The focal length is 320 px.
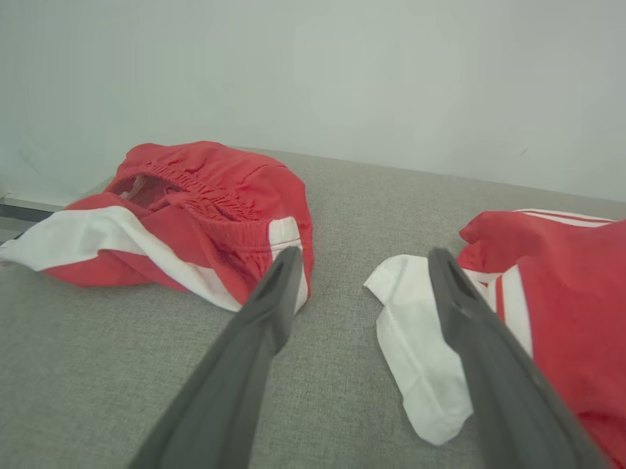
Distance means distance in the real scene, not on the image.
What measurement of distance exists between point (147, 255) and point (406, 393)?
17.6 cm

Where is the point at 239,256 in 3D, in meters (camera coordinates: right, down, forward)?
(-0.043, 0.013, 0.193)

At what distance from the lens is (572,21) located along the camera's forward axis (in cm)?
43.0

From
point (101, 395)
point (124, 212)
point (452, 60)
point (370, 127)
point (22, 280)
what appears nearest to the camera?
point (101, 395)

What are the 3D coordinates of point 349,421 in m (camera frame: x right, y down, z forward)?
(0.018, 0.097, 0.156)

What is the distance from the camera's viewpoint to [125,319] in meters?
0.209

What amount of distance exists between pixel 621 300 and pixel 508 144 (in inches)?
20.43

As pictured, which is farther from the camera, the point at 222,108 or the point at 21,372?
the point at 222,108

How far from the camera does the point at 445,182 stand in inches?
14.93

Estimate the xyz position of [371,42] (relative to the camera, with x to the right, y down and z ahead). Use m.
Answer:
(0.095, -0.315, 0.511)

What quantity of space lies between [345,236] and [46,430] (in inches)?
8.54

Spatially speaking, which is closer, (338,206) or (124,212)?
(124,212)

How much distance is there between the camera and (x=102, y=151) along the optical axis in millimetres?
725

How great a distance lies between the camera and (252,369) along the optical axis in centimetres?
7.1

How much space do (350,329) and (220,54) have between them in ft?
1.834

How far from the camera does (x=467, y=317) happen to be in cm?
7.3

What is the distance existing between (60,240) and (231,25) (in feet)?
1.574

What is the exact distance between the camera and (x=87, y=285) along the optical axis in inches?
8.56

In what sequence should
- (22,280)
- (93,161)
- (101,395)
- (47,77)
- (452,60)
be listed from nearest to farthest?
(101,395), (22,280), (452,60), (47,77), (93,161)

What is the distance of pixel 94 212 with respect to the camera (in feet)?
0.721

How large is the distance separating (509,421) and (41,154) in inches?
38.62

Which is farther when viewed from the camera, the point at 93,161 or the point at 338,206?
the point at 93,161

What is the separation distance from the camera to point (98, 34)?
597 mm
